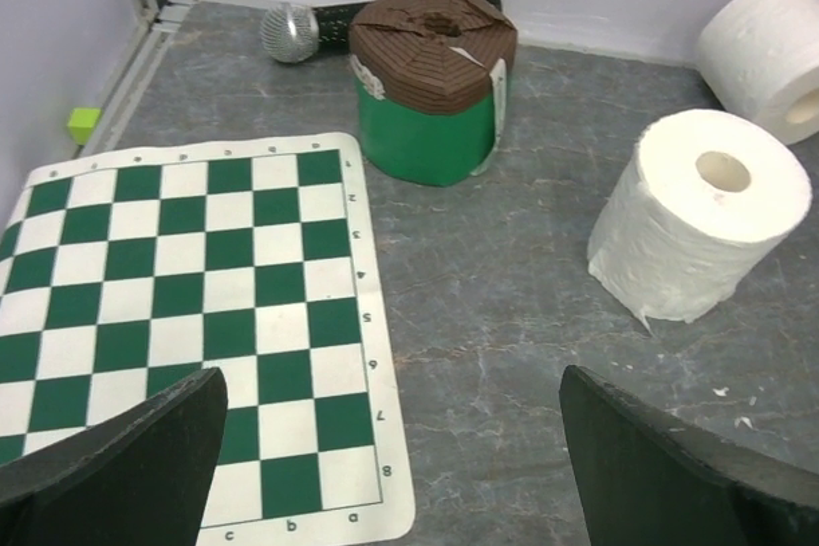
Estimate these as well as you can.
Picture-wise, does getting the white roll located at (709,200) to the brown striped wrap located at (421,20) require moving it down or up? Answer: up
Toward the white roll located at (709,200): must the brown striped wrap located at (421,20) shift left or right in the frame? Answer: right
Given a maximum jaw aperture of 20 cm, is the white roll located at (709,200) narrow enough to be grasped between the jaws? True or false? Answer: true
